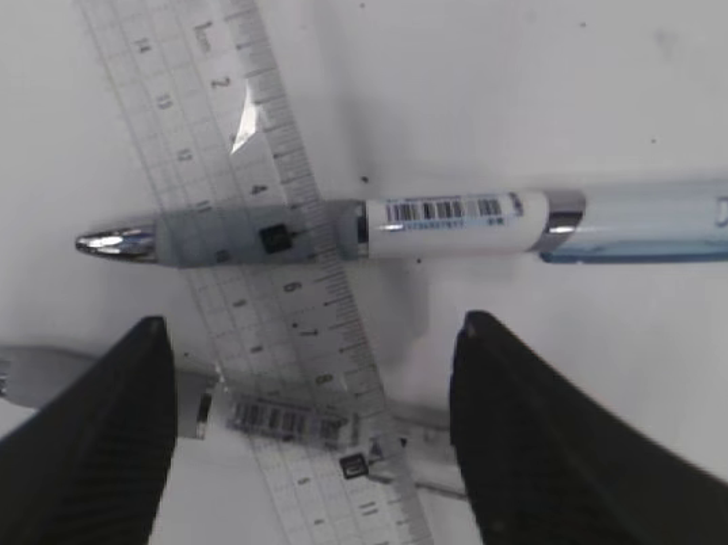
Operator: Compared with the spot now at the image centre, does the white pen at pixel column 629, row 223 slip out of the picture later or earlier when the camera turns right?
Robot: later
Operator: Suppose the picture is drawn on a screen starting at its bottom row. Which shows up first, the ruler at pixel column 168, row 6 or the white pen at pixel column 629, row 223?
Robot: the white pen
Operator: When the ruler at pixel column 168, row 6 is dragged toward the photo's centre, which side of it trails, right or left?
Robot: left
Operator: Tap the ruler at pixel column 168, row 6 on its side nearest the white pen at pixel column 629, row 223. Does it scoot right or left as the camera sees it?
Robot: left
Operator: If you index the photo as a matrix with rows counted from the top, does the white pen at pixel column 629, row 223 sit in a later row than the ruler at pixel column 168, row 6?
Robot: yes
